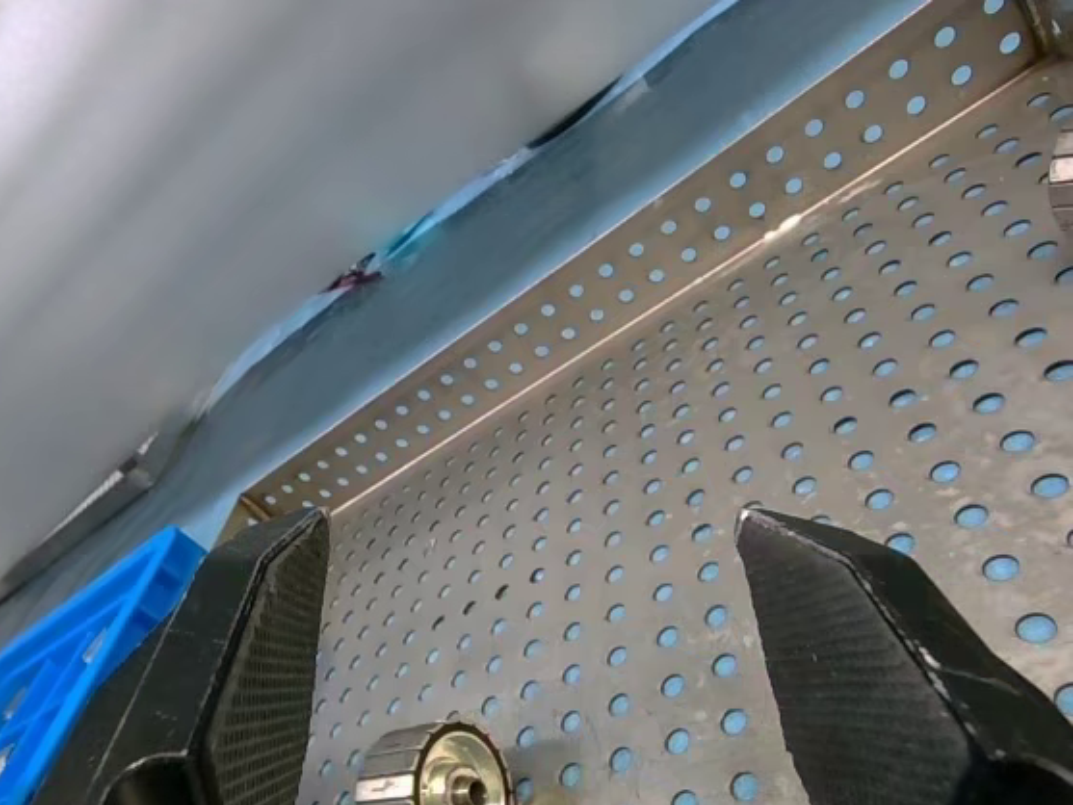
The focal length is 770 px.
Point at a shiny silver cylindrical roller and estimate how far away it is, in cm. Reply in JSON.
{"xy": [432, 798], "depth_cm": 17.9}
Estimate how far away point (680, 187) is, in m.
0.292
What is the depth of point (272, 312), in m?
0.823
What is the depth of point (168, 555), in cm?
38.7
